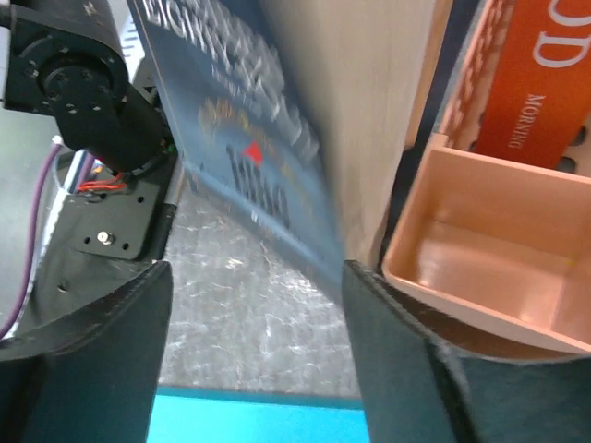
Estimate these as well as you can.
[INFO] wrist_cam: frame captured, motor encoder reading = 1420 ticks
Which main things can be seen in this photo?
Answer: Blue-covered book, orange item with lettering, peach-coloured bin, black robot parts, gripper fingers
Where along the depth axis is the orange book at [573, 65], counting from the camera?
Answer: 16.0 centimeters.
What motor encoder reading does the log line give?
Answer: The log line gives a motor encoder reading of 1420 ticks.
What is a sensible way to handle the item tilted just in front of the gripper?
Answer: Grip it firmly across its thickness, keeping the pages and cover from bending.
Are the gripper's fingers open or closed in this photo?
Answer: The gripper is open, with its two fingers spread apart.
